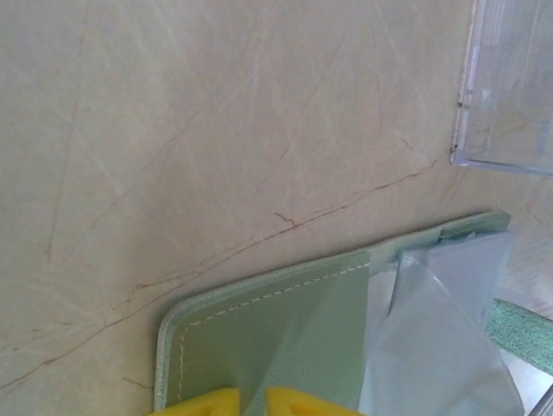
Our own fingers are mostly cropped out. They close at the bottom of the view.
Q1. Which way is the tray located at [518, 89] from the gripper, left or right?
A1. right

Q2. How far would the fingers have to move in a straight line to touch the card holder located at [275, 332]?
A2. 1.7 cm

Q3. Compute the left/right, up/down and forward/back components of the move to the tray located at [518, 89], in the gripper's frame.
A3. 8.5 cm right / 5.7 cm up / 7.5 cm forward

